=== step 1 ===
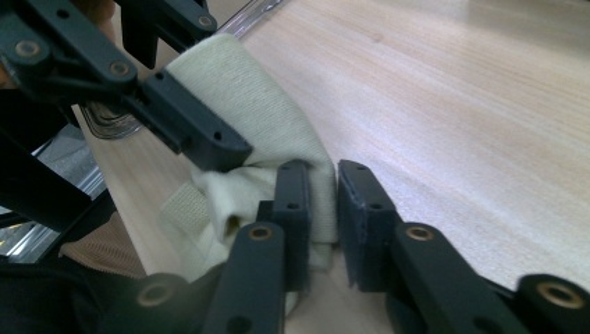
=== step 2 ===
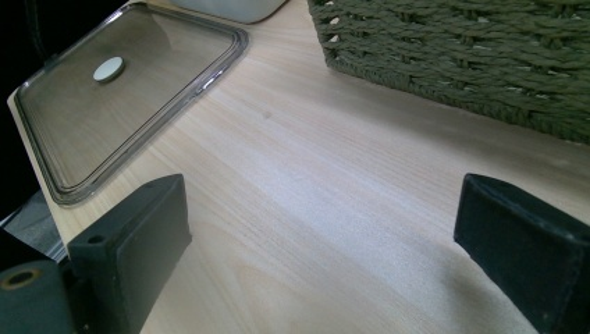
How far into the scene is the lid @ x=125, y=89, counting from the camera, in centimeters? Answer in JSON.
{"value_cm": 29.3}
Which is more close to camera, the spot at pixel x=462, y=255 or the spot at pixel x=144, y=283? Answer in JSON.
{"value": "spot at pixel x=144, y=283"}
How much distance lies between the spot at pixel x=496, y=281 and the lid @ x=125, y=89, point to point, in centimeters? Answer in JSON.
{"value_cm": 32.2}
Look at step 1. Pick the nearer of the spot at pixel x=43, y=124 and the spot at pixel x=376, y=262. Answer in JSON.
{"value": "spot at pixel x=376, y=262"}
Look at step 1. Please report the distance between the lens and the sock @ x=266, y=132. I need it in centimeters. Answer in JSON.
{"value_cm": 9.7}
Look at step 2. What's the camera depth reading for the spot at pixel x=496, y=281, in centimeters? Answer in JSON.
{"value_cm": 8.0}
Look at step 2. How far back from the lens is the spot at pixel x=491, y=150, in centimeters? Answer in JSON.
{"value_cm": 13.4}
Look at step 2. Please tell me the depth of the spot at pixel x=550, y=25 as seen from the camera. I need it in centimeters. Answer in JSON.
{"value_cm": 10.0}
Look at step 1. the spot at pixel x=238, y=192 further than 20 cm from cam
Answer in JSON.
{"value": false}
